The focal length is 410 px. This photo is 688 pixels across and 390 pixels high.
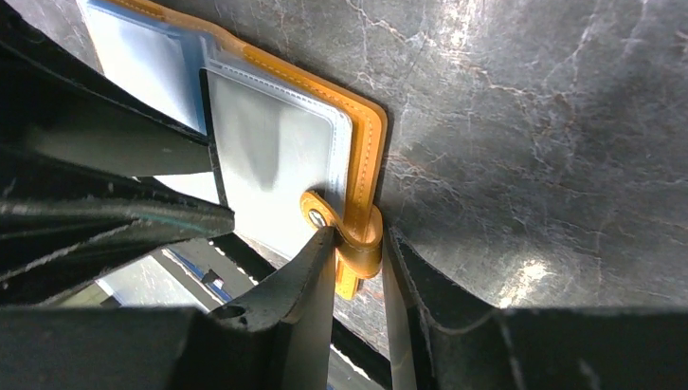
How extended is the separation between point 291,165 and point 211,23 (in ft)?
0.198

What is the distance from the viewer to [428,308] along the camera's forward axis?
0.242ft

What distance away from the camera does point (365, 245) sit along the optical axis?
0.143 m

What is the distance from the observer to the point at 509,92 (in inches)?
3.69

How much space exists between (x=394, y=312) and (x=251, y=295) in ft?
0.117

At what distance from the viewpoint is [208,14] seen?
0.496 feet

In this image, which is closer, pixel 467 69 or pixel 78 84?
pixel 467 69

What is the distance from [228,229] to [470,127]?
106mm

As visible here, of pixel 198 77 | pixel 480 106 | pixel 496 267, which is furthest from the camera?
pixel 198 77

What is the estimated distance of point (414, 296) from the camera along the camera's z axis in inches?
3.25

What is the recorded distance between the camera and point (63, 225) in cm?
12.7

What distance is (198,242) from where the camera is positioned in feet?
0.980

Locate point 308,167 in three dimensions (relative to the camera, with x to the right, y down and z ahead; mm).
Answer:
(-13, -10, 148)

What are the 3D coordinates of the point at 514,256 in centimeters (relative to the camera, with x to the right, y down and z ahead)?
(5.1, 1.8, 12.0)

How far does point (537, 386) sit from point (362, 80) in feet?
0.339

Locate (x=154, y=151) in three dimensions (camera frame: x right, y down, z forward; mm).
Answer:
(-73, -17, 162)

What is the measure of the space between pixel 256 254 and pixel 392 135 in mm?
163

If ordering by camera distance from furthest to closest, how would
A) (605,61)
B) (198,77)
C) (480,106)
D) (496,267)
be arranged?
(198,77)
(496,267)
(480,106)
(605,61)

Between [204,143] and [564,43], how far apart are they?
13.4 centimetres

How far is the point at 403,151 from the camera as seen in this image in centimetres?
12.6

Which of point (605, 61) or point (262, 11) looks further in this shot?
point (262, 11)

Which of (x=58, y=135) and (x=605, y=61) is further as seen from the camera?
(x=58, y=135)

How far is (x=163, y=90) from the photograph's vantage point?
0.170m
